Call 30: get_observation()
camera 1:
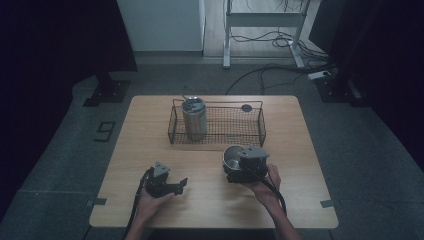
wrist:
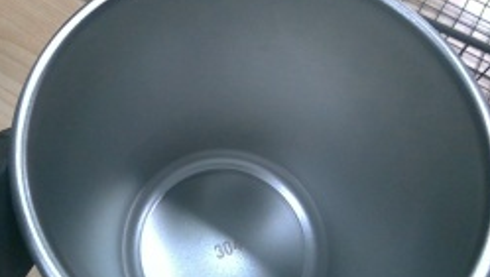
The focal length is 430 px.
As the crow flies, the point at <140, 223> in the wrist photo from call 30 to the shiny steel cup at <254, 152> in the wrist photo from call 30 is 3.7 cm.
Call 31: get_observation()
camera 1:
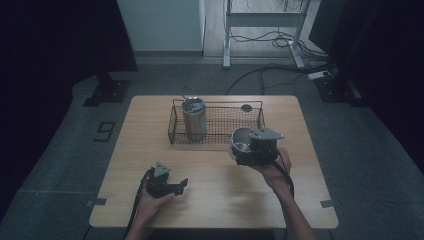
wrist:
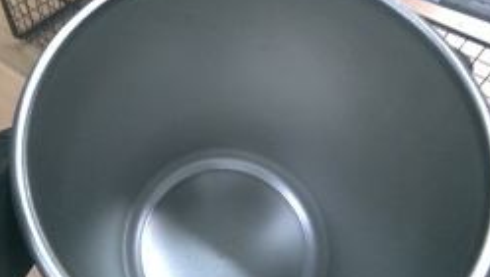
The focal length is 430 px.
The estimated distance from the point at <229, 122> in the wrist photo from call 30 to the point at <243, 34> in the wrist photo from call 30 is 2.8 cm.
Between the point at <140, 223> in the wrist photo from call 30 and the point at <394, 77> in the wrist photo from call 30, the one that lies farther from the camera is the point at <140, 223> in the wrist photo from call 30.
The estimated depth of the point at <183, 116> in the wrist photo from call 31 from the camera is 11.0 cm.
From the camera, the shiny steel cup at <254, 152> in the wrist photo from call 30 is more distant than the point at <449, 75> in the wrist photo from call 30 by 4.2 cm.
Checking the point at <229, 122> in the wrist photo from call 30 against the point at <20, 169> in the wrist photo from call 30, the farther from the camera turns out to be the point at <229, 122> in the wrist photo from call 30.
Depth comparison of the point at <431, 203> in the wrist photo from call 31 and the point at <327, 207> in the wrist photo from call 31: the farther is the point at <327, 207> in the wrist photo from call 31.
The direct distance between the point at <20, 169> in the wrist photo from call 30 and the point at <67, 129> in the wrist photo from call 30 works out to 1.8 cm.
